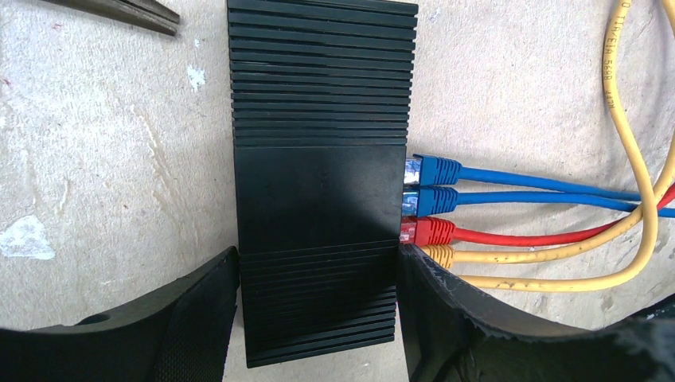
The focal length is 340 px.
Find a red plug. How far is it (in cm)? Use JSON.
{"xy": [425, 231], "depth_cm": 15.9}
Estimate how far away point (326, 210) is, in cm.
13.2
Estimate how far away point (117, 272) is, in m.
0.136
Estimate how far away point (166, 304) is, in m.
0.082
